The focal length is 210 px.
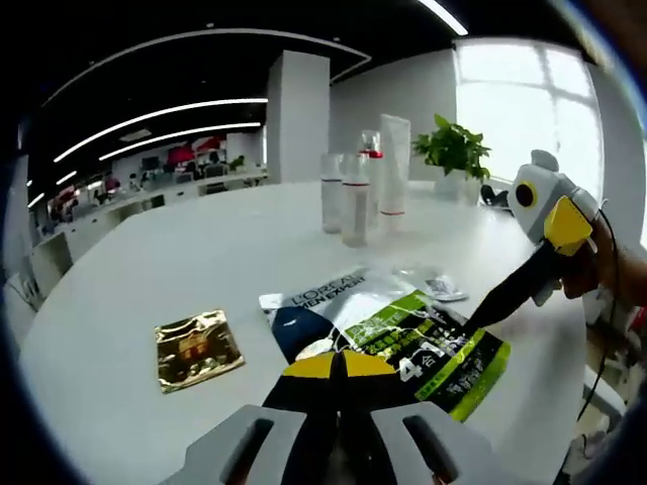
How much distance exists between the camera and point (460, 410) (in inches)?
3.10

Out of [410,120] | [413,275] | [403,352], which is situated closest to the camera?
[403,352]

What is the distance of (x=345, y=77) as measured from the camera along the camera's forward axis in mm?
2739

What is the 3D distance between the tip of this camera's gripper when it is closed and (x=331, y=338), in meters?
0.011

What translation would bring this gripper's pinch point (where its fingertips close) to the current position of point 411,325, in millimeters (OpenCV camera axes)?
(59, 0, 17)

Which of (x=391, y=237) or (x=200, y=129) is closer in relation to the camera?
(x=391, y=237)

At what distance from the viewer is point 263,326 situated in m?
0.147

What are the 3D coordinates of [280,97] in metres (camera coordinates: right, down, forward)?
(-0.659, -1.948, 2.065)

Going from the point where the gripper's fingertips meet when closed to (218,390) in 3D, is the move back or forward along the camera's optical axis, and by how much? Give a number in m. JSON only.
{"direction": "back", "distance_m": 0.031}

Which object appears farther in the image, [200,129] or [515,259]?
[200,129]

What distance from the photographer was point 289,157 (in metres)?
2.430

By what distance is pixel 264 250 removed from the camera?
0.274 metres

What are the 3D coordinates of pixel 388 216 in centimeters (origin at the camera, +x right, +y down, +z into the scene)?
(8.6, -6.0, 32.4)

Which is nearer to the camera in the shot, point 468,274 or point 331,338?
point 331,338

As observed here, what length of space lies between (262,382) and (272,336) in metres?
0.038

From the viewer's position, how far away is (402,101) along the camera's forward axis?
6.941 ft

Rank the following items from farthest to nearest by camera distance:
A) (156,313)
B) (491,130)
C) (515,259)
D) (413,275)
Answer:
(491,130) > (515,259) > (413,275) > (156,313)

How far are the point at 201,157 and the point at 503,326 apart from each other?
5.118 meters

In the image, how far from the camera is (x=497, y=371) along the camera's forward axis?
0.096 m

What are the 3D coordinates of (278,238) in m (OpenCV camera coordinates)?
(-0.083, -0.024, 0.313)

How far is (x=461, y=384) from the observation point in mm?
93

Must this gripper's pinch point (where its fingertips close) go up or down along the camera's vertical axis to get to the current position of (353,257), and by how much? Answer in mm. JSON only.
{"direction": "up", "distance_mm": 48}

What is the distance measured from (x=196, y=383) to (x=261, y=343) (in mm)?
55

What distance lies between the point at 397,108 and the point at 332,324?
2959mm

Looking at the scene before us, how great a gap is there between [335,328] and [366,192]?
0.596ft

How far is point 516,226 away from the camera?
45.1 cm

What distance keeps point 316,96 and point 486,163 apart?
7.194ft
